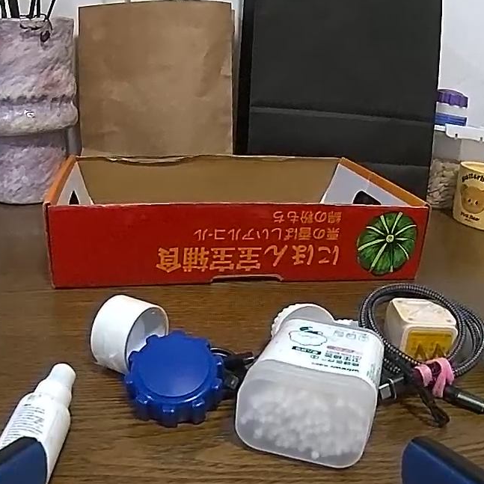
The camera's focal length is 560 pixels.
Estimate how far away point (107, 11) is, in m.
0.658
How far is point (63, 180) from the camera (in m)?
0.508
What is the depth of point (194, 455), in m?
0.271
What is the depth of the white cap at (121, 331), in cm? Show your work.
Real size ≈ 4.7 cm
Edges: (94, 358), (150, 303)
Apparent size = √((150 - 94)² + (358 - 303)²) = 78 px
Depth = focal length · real size / apparent size = 560 · 4.7 / 78 = 33.7 cm
